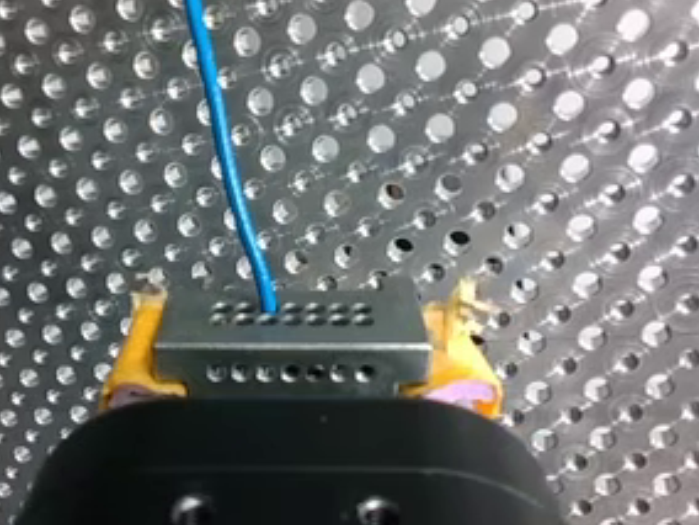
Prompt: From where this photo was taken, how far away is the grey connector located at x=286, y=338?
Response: ~10.9 centimetres

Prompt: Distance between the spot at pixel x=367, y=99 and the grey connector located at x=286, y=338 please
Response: ~15.7 centimetres

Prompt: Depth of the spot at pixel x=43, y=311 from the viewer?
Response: ~31.2 centimetres

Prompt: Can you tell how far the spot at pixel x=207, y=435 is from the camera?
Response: ~8.2 centimetres

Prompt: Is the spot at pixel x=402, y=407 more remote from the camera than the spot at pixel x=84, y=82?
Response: nope

